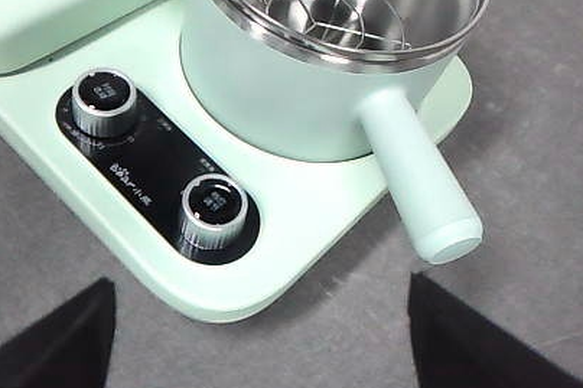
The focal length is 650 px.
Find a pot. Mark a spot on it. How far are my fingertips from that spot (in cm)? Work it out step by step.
Where the fingertips would meet: at (266, 298), depth ≈ 12.3 cm
Pot: at (334, 0), depth ≈ 39.6 cm
Forward = object depth − fingertip depth = 39.6 − 12.3 = 27.3 cm
Right of the fingertips ≈ 4.3 cm
Down from the fingertips ≈ -11.6 cm
Straight-line distance = √(forward² + right² + down²) = √(27.3² + 4.3² + (-11.6)²) = 30.0 cm
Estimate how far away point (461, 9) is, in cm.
34.4
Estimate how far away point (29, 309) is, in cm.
34.7
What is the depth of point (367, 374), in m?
0.364
